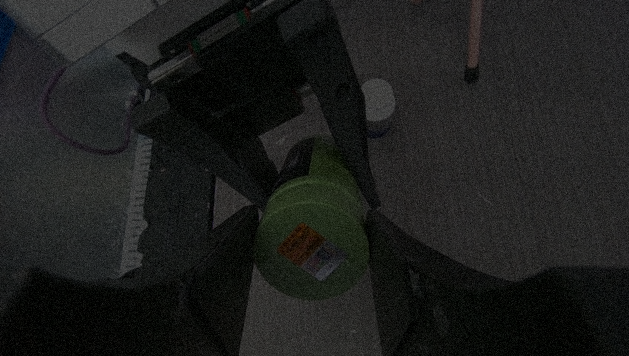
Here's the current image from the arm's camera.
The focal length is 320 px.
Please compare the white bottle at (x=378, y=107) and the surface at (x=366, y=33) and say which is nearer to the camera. the white bottle at (x=378, y=107)
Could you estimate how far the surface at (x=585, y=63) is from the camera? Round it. Maybe 0.46 m.
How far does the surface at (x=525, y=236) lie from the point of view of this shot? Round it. Around 0.40 m.
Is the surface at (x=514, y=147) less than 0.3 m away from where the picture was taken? no
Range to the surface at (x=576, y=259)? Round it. Around 0.39 m.
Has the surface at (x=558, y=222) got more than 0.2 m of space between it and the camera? yes
